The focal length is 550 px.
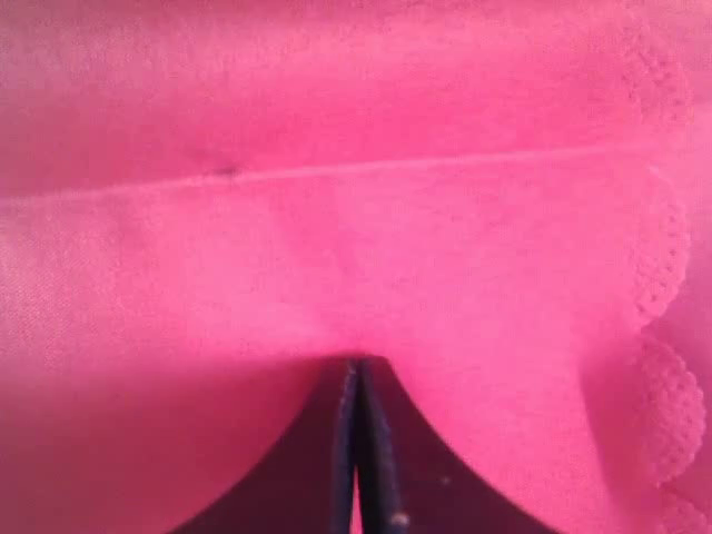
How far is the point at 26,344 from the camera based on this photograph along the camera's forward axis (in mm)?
103

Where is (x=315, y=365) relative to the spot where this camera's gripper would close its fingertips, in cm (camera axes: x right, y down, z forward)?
(-0.9, -1.0, -1.0)

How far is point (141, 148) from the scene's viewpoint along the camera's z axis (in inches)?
4.15

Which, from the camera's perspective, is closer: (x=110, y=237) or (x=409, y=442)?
(x=409, y=442)

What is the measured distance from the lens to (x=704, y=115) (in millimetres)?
110

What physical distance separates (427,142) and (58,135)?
0.070m

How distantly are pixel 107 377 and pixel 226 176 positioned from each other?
0.045m

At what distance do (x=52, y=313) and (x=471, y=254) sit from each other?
81 mm

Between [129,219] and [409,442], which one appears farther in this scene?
[129,219]

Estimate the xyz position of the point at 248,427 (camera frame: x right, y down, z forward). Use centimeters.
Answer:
(-2.1, 3.6, 10.9)

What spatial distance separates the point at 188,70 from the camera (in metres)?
0.104

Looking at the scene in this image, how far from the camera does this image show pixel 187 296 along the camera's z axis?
10.7 centimetres

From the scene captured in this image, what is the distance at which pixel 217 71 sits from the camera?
0.105 meters

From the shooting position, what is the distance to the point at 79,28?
0.101 meters

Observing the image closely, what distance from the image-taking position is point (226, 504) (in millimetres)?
66

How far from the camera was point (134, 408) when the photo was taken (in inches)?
4.21

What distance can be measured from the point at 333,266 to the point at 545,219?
0.044m

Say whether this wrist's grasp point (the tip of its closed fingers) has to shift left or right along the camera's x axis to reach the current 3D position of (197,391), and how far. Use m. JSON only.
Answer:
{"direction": "left", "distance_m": 0.032}

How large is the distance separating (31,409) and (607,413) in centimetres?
11.3

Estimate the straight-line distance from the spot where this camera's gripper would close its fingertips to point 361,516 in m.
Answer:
0.023

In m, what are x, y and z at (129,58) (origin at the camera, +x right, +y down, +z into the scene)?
(-0.042, -0.035, 0.103)

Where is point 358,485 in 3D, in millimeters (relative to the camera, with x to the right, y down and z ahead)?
(1, 43, 100)

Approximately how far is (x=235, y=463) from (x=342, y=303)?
38 mm
